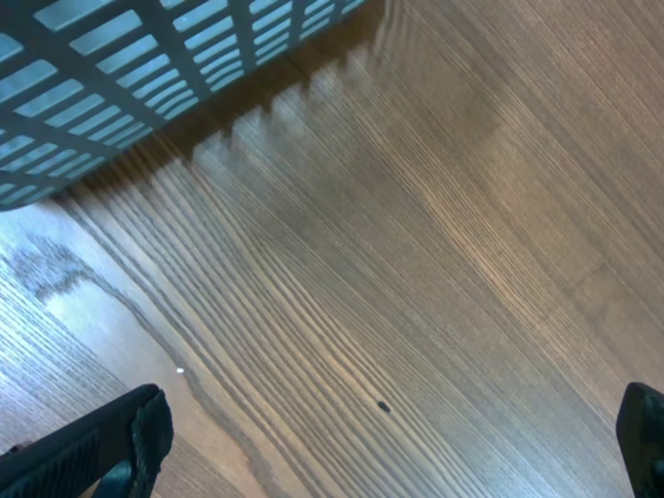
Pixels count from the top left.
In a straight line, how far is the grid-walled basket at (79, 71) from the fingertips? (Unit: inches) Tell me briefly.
It's 7.3 in.
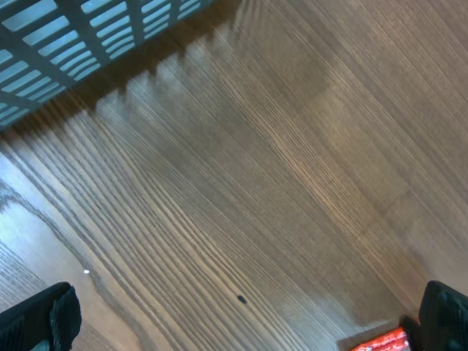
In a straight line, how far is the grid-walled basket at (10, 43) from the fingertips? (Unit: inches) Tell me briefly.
It's 7.3 in.
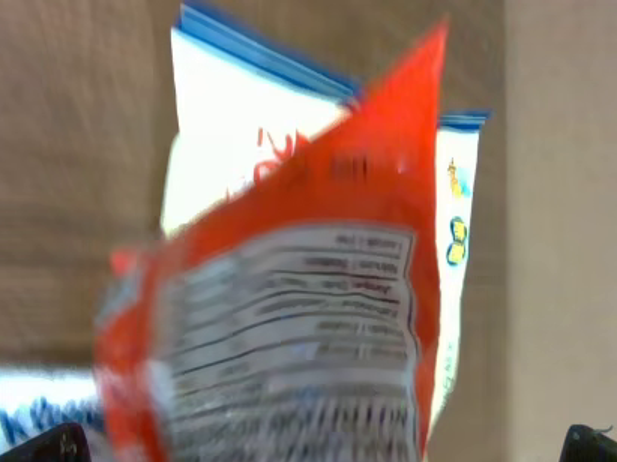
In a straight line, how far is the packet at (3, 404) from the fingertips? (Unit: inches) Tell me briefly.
It's 3.1 in.
